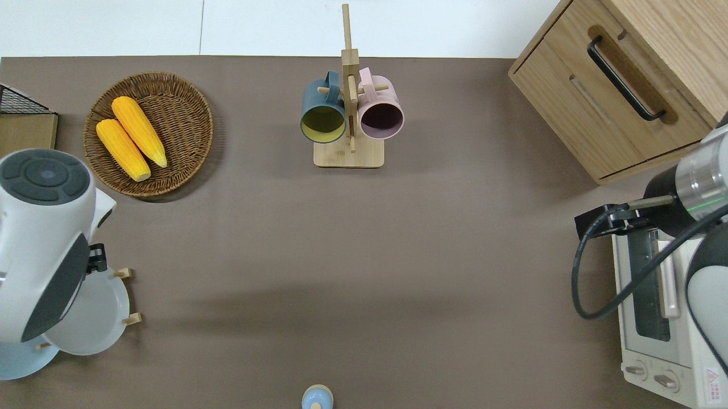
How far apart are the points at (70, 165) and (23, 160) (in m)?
0.034
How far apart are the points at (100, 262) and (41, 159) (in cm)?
26.9
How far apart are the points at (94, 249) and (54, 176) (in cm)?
25.3
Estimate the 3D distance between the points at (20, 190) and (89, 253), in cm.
26.0
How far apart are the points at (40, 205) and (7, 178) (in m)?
0.034
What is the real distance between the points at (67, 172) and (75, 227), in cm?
5.8
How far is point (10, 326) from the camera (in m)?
0.339
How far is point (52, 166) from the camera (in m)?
0.367
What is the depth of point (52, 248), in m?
0.361
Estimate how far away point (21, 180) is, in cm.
34.5
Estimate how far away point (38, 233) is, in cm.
35.0
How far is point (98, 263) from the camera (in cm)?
57.9
